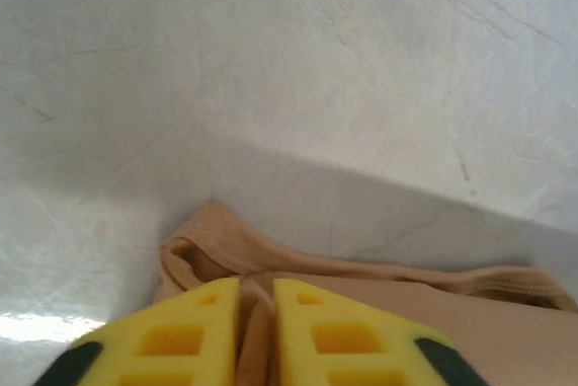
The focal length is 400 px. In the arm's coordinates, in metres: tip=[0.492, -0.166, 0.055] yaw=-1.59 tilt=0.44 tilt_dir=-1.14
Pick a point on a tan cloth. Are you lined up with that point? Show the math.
Tan cloth: at (512, 320)
Spot straight below the gripper: (256, 299)
Offset right in the image: about 0.106 m
Offset up in the image: about -0.043 m
Image right, in the arm's axes = (cos(yaw), sin(yaw)) = (cos(-1.59), sin(-1.59)) = (-0.019, -1.000)
Image up, in the arm's axes = (-sin(yaw), cos(yaw)) = (1.000, -0.019)
Move = offset right * image right + offset up * image up = 0.106 * (-0.019, -1.000) + (-0.043) * (1.000, -0.019) = (-0.045, -0.105) m
New position = tip + move = (0.492, -0.166) + (-0.045, -0.105) = (0.447, -0.271) m
Length of the move = sqrt((-0.045)^2 + (-0.105)^2) = 0.114 m
Lined up (within 0.02 m)? 0.114 >= 0.02, so no
